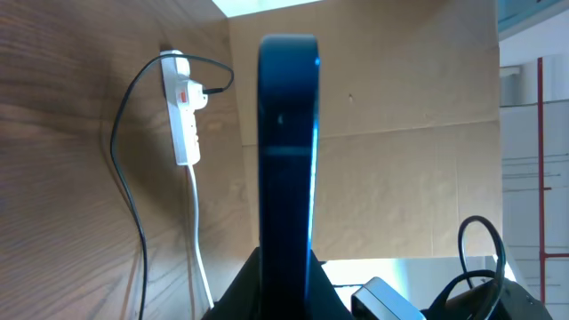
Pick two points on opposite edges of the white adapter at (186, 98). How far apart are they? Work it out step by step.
Real size ≈ 19.2 cm
Edges: (180, 58), (197, 161)
Size in the image = √((197 − 180)² + (161 − 58)²) = 104 px
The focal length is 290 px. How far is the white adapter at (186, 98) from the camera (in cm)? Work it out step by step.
Distance = focal length × real size / size in the image = 290 × 19.2 / 104 = 53.5 cm
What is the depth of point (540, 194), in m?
2.851
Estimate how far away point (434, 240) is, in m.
0.896
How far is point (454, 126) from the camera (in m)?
0.839
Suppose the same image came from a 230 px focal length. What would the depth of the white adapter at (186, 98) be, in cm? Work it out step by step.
Distance = focal length × real size / size in the image = 230 × 19.2 / 104 = 42.5 cm
